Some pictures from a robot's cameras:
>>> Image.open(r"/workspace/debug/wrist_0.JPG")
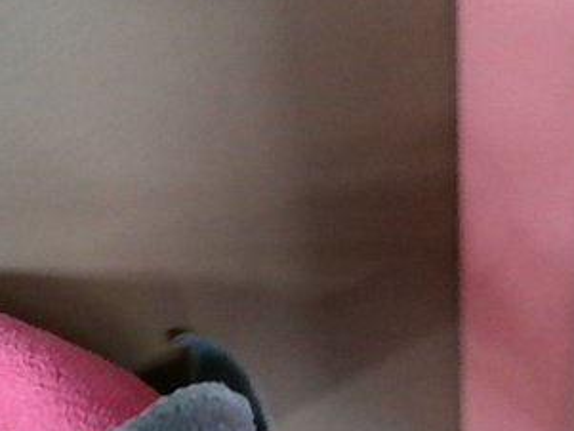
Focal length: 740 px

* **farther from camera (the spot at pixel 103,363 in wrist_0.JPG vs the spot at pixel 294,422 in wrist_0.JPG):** the spot at pixel 294,422 in wrist_0.JPG
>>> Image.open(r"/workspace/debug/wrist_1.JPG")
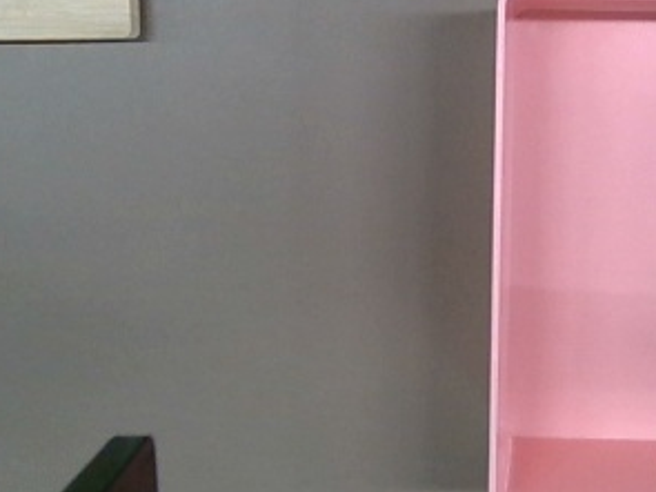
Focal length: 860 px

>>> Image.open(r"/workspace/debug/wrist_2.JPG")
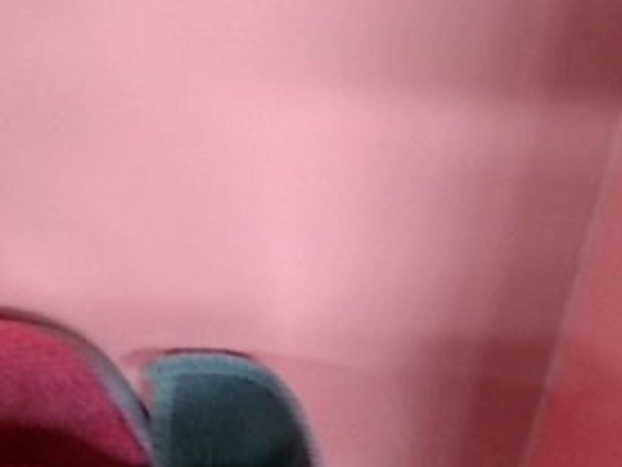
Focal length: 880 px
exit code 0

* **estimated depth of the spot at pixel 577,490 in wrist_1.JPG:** 55 cm
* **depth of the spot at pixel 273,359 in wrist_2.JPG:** 23 cm
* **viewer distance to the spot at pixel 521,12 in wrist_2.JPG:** 20 cm
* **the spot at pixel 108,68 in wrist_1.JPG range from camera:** 61 cm
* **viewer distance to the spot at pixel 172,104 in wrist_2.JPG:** 20 cm
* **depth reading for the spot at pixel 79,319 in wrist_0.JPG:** 24 cm
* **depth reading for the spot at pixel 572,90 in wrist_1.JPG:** 55 cm
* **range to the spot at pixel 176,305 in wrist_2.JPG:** 22 cm
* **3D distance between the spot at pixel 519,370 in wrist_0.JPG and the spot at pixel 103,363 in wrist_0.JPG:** 13 cm
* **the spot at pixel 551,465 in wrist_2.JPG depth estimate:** 24 cm
